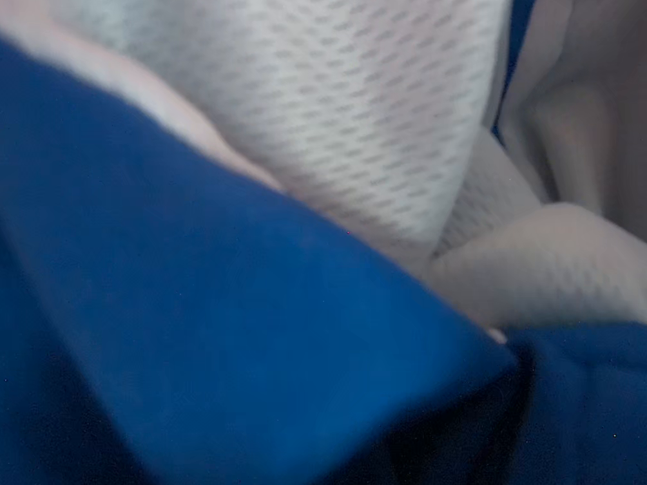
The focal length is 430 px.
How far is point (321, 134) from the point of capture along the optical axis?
6.2cm

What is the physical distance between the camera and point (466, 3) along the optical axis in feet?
0.187

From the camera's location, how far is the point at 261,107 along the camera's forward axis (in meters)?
0.060

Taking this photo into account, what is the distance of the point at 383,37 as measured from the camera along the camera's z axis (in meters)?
0.059

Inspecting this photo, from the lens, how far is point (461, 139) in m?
0.065

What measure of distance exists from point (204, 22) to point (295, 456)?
55 mm

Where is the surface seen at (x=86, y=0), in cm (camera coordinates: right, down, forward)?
(-3.1, -3.0, 5.5)

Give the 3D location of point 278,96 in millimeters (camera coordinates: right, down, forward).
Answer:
(-6, -20, 60)

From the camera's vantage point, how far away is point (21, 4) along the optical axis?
0.052 m

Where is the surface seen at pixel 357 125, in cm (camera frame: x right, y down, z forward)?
(0.5, -1.6, 6.2)

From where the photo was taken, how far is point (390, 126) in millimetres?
63

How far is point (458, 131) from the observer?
6.4cm

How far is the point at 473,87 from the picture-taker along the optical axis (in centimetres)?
6.1

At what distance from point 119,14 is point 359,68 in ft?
0.108
